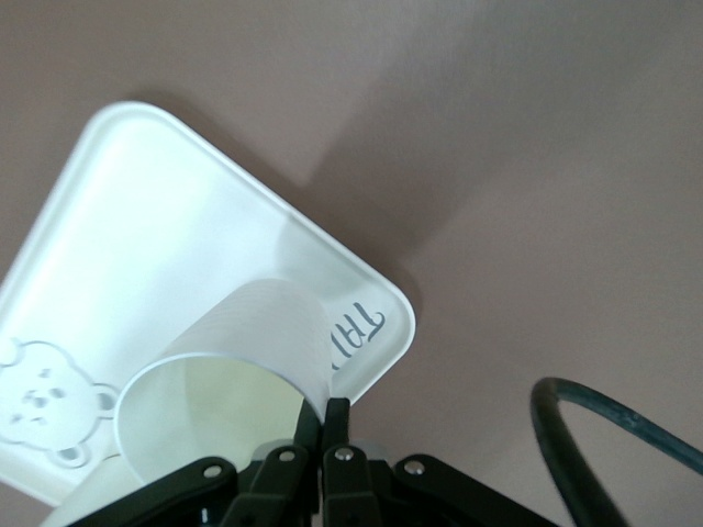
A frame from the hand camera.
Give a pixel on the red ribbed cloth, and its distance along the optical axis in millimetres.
Can't see any red ribbed cloth
